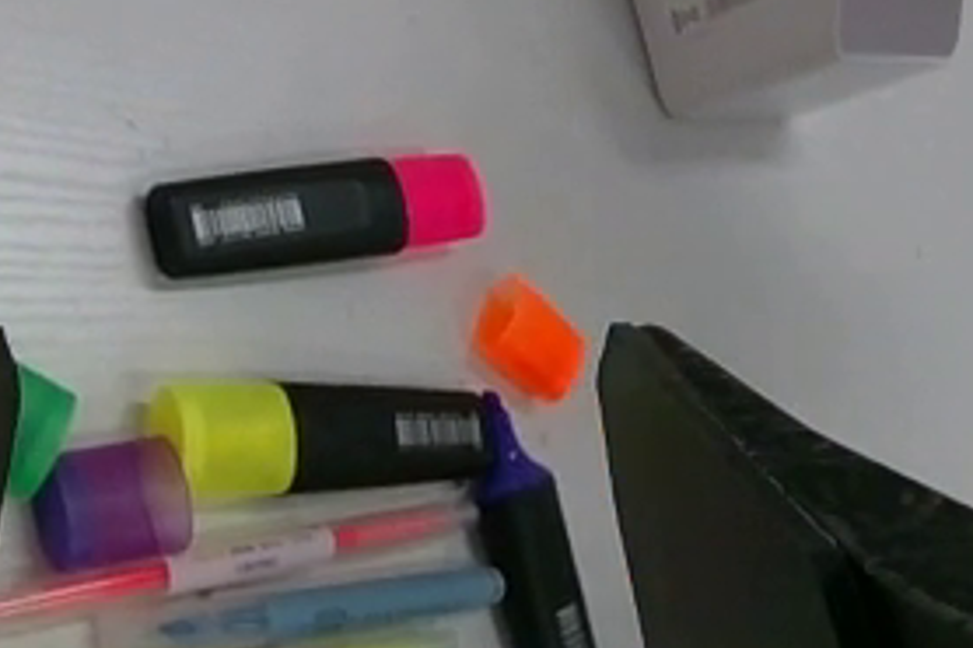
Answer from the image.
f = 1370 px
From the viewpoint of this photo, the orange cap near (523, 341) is 396 mm away.
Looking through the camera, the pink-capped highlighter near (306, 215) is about 351 mm away.
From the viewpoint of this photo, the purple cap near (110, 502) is 293 mm away.
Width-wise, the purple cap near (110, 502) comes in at 33 mm.
